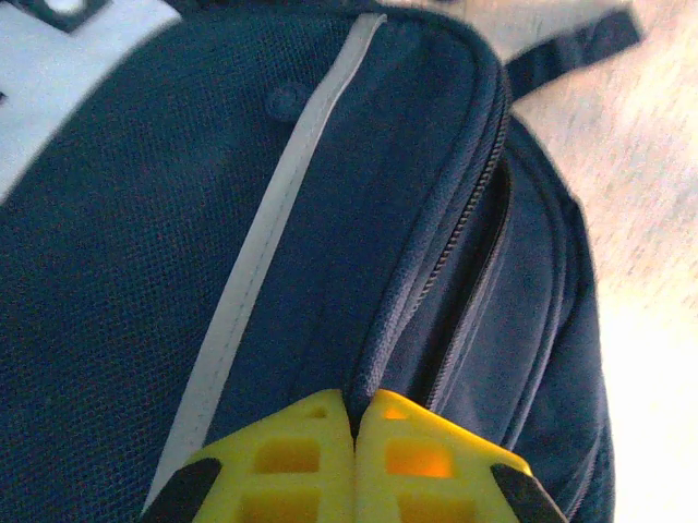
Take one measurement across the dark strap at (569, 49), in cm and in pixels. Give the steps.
Physical span ~ 2.1 cm
Endpoints: (563, 34), (578, 68)
Span in pixels = sqrt((578 - 563)**2 + (68 - 34)**2) = 37 px
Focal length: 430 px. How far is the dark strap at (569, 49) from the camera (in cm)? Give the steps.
Depth = focal length * physical span / span in pixels = 430 * 2.1 / 37 = 24.4 cm
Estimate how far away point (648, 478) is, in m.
0.244
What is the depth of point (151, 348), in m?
0.129
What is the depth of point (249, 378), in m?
0.118
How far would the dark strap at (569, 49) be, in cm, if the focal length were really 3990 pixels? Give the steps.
Depth = focal length * physical span / span in pixels = 3990 * 2.1 / 37 = 226.5 cm
